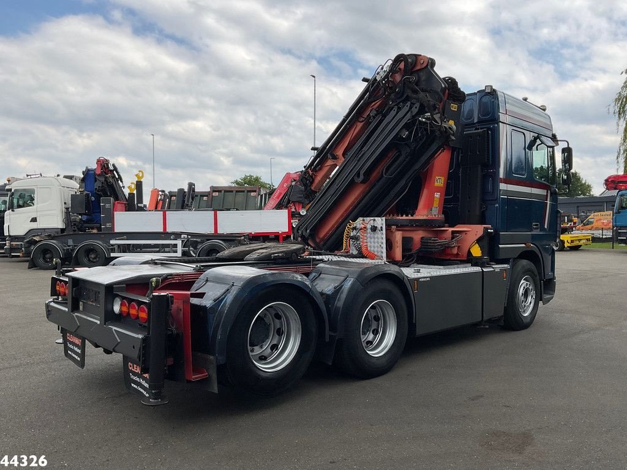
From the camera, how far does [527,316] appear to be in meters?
7.75

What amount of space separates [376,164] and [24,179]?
15737mm

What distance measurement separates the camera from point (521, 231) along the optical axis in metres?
7.68

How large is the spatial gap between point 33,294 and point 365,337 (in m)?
8.46

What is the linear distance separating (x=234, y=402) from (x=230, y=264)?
153 centimetres

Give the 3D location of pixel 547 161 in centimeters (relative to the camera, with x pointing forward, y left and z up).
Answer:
(812, -371, 116)

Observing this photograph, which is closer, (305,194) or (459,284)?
(459,284)

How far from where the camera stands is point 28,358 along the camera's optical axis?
5781mm

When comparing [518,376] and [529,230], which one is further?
[529,230]

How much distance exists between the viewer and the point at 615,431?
3809mm

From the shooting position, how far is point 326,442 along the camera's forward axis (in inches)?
142

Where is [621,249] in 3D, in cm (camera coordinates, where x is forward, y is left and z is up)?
(2772, -1670, -81)

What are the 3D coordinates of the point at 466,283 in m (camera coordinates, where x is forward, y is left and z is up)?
(6.44, -1.93, -0.61)

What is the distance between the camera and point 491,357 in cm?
598

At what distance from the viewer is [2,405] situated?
433cm

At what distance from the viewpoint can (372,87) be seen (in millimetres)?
7078

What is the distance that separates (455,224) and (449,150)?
1105 mm

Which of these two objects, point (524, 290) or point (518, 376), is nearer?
point (518, 376)

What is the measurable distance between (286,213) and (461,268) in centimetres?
954

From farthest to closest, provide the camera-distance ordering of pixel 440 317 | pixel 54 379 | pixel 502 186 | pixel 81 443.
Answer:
pixel 502 186
pixel 440 317
pixel 54 379
pixel 81 443

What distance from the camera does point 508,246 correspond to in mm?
7422

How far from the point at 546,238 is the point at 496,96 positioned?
2.57 meters

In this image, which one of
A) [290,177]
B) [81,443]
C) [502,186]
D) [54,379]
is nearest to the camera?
[81,443]
